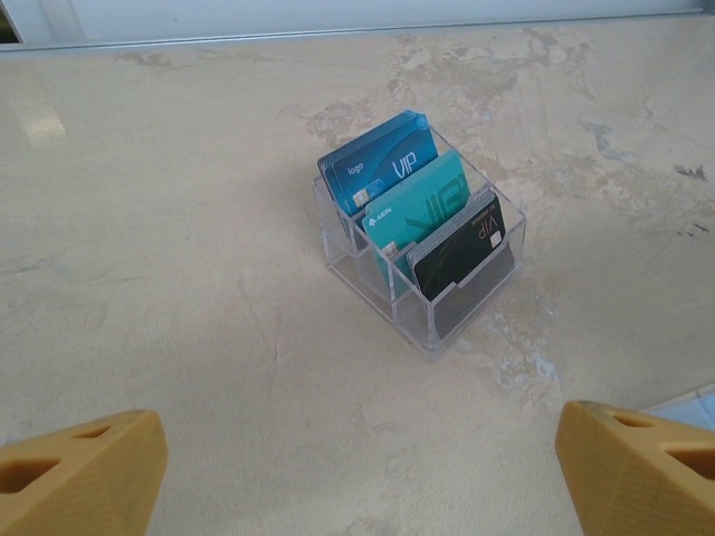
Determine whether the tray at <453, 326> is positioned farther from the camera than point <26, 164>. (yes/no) no
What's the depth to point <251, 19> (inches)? 21.0in
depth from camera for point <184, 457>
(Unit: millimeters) 224mm
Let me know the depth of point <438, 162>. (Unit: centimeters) 28.5cm
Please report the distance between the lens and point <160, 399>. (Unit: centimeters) 23.9cm
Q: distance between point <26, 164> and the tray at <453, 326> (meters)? 0.335m
